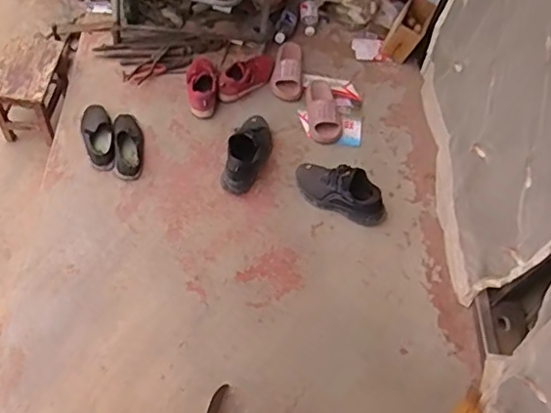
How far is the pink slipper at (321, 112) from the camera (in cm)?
181.0
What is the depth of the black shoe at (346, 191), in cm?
161.4
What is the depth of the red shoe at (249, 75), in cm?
185.7
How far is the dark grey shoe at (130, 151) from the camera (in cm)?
169.0
